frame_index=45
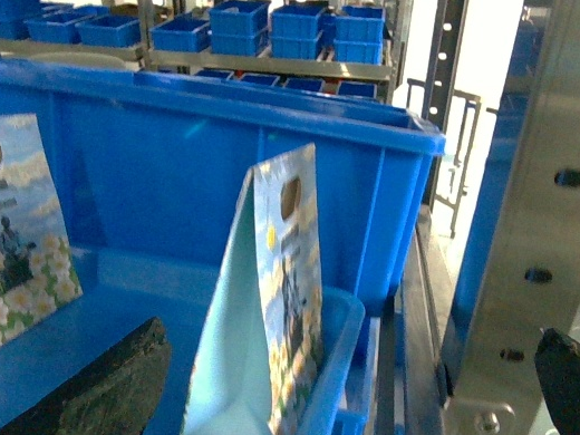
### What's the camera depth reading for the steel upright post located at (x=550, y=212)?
roughly 19.4 cm

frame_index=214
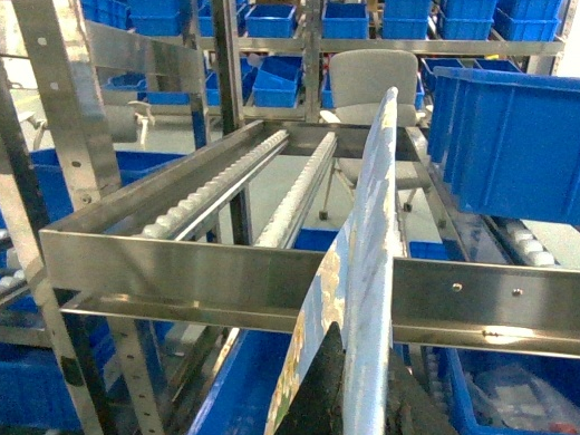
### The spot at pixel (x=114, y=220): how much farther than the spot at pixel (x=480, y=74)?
roughly 10.0 cm

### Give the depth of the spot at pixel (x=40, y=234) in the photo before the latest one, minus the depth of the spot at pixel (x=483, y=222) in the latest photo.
-26.1 cm

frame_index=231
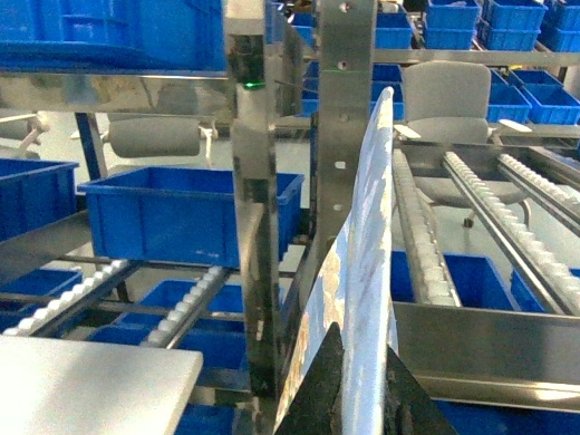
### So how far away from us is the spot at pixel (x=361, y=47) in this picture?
roughly 41.7 cm

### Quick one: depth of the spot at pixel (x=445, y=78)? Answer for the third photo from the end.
roughly 77.8 cm

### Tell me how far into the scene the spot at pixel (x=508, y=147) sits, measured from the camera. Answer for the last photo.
roughly 118.6 cm

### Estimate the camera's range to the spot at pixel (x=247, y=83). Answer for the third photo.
roughly 42.9 cm

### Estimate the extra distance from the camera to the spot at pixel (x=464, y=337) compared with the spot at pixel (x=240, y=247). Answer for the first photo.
roughly 3.4 cm

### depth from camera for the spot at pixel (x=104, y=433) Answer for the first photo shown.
roughly 7.5 cm

